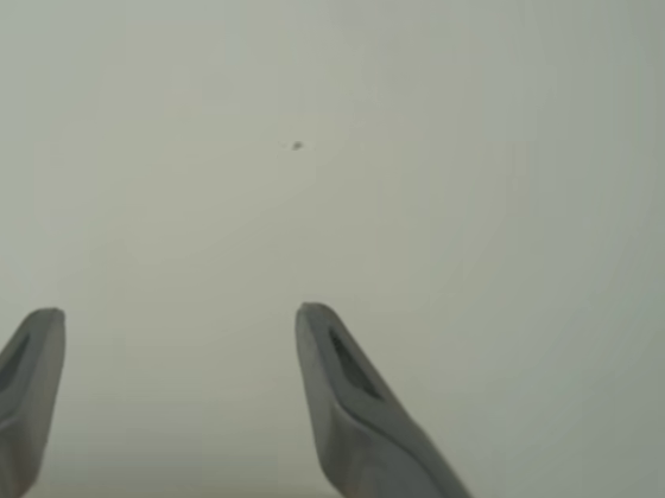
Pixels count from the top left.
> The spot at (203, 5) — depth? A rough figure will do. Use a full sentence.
From the lens, the spot at (203, 5) is about 38 centimetres away.
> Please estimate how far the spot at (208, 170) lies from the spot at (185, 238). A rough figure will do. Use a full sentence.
The vector from the spot at (208, 170) to the spot at (185, 238) has a length of 5 centimetres.
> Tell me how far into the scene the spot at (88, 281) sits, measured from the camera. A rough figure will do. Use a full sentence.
The depth of the spot at (88, 281) is 41 centimetres.
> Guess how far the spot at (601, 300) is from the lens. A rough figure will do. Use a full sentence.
The z-distance from the camera to the spot at (601, 300) is 55 centimetres.
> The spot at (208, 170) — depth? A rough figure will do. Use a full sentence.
As far as I can tell, the spot at (208, 170) is 41 centimetres from the camera.
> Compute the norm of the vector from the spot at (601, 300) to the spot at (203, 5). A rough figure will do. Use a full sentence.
Taking depth into account, the spot at (601, 300) and the spot at (203, 5) are 40 centimetres apart.
